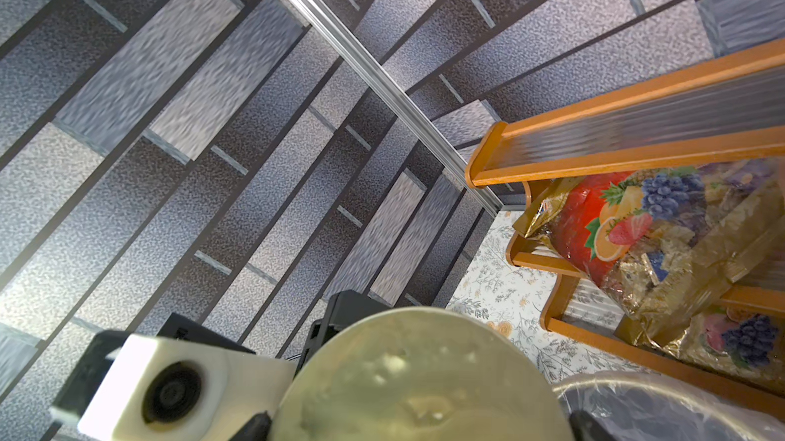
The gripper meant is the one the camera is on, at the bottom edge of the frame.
Prompt: Can you tell me how I should move the hand, sideways, vertically and forward or back, to get to the wooden rack at [705, 73] (millimeters)?
Response: right 246 millimetres, up 80 millimetres, forward 257 millimetres

Prompt: which way to nudge the arm for the snack bag at [665, 233], left or right
Response: right

